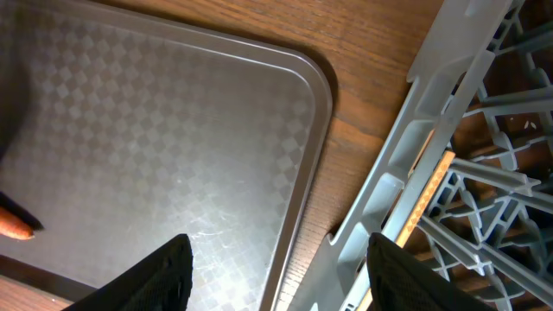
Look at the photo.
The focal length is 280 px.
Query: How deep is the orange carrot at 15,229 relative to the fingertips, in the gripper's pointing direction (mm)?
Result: roughly 160 millimeters
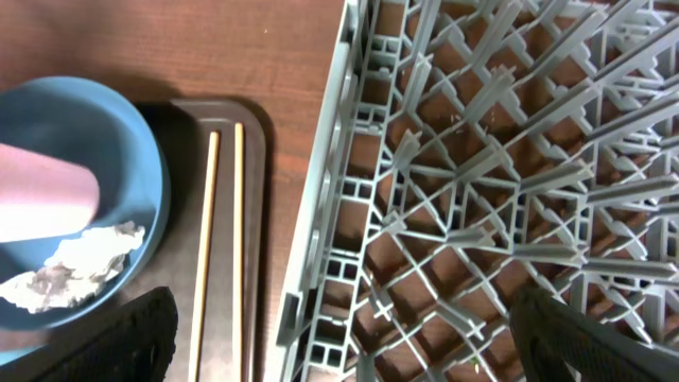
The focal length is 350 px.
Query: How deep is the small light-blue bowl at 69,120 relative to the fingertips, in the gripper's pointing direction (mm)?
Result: roughly 237 millimeters
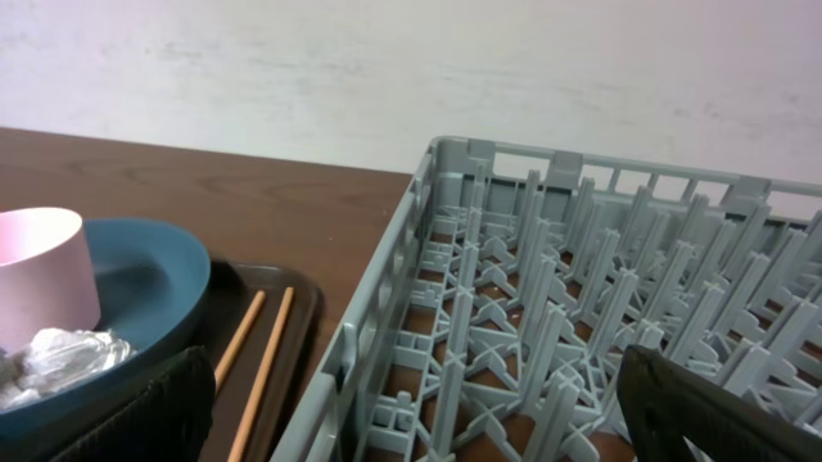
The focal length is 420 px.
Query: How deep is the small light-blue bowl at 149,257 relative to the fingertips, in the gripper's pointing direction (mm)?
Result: roughly 249 millimeters
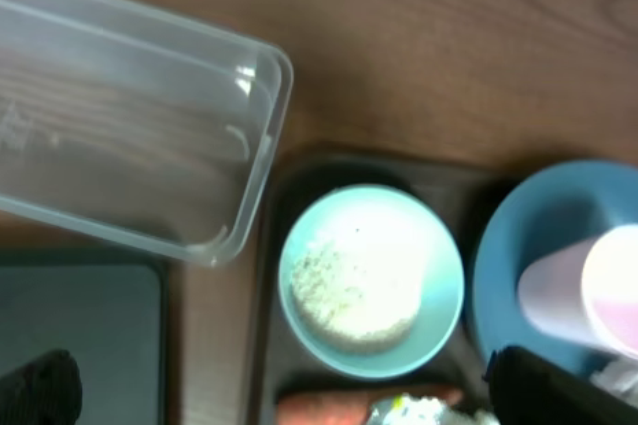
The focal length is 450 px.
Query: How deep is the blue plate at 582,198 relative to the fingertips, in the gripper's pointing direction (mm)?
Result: roughly 248 millimeters
